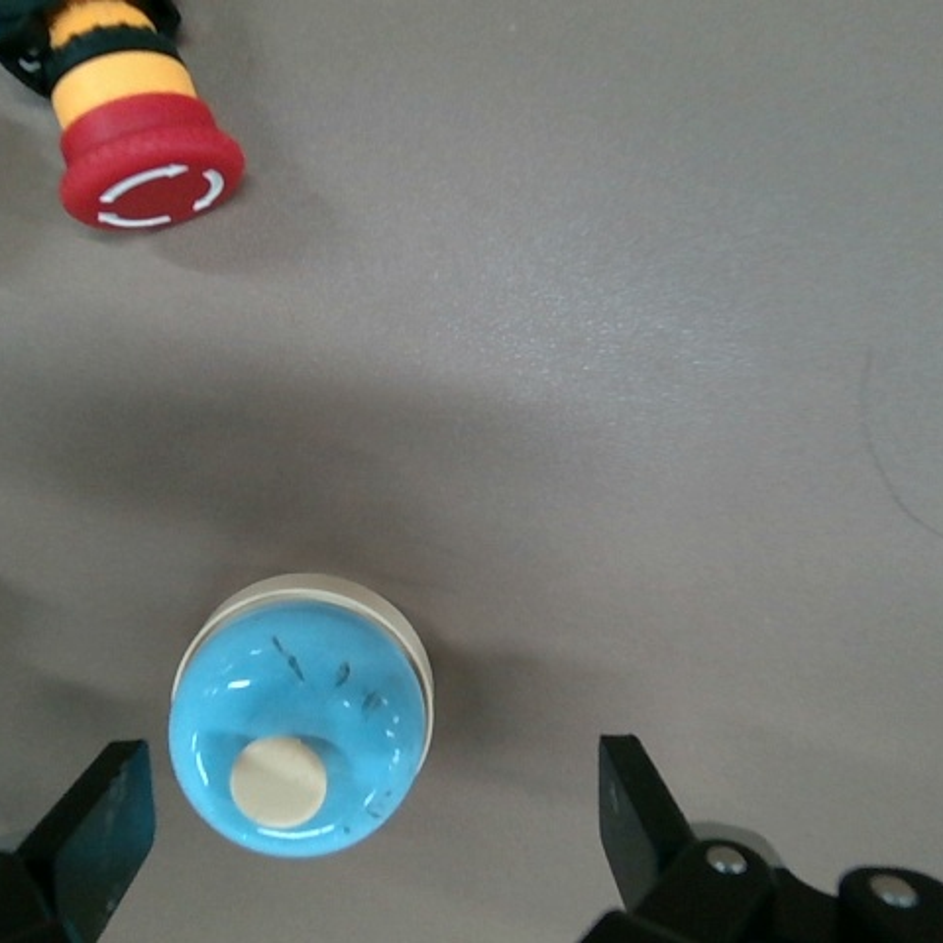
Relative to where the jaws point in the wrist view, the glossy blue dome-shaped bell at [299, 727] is 8 mm up.
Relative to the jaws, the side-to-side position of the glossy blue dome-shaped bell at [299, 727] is 15 mm left.
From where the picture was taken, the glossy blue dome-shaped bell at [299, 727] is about 158 mm away.
